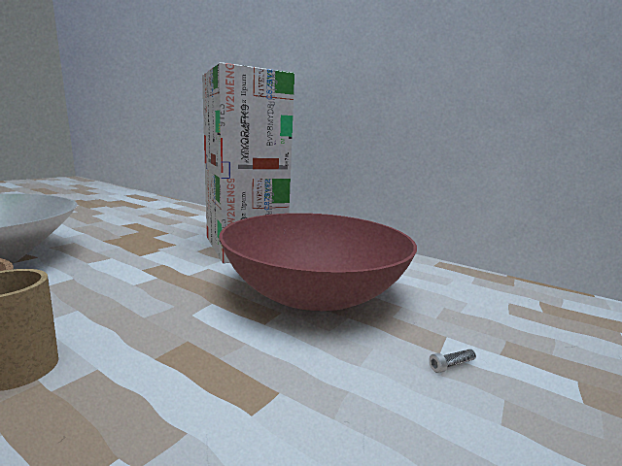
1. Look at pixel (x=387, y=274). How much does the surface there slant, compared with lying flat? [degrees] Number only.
70
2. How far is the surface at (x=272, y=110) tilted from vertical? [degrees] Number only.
0
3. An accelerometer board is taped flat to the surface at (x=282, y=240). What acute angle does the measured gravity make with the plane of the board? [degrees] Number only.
36
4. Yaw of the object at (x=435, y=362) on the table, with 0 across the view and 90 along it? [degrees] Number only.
22
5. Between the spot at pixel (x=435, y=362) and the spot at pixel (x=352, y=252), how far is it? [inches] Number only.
7.0
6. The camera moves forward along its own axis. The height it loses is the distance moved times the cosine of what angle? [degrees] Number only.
74
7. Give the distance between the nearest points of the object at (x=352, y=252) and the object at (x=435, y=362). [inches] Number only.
2.4
